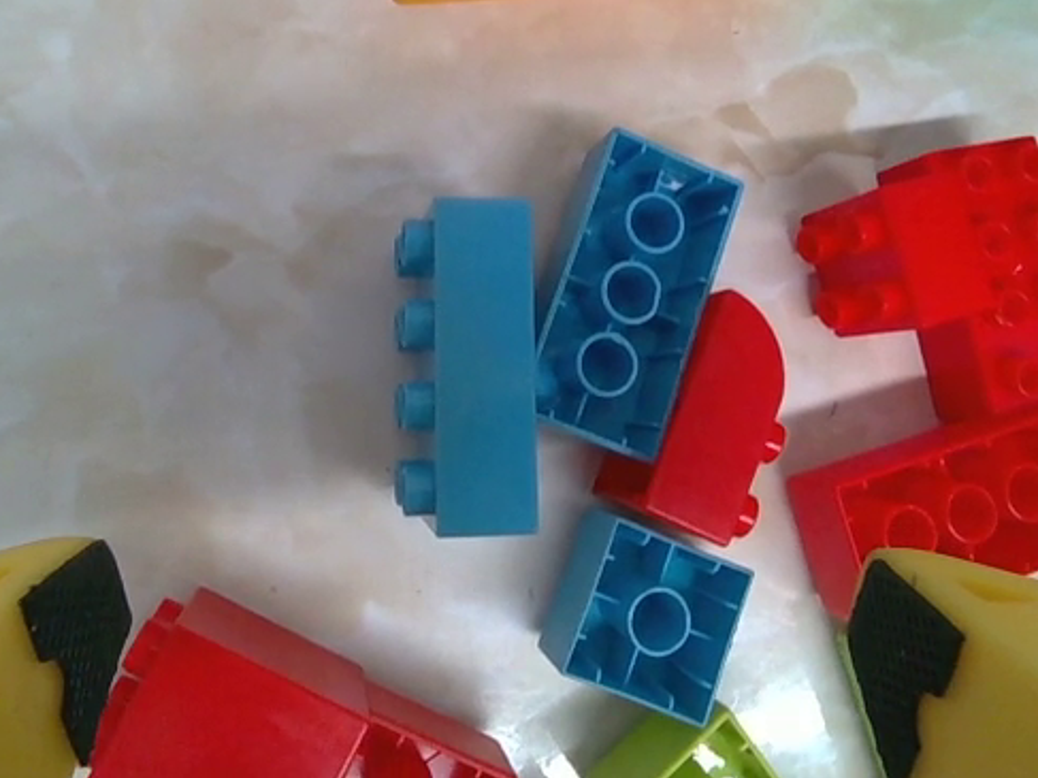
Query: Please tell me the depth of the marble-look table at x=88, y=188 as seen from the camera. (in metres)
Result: 0.18 metres, roughly.
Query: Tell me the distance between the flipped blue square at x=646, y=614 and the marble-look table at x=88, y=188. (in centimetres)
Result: My estimate is 15 centimetres.
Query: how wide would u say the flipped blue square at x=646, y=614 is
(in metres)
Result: About 0.04 metres across.
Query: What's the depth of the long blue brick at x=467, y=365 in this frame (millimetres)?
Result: About 156 millimetres from the camera.
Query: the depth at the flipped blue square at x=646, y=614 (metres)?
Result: Approximately 0.17 metres.
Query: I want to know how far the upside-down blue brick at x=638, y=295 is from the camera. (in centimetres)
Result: The camera is 18 centimetres from the upside-down blue brick at x=638, y=295.
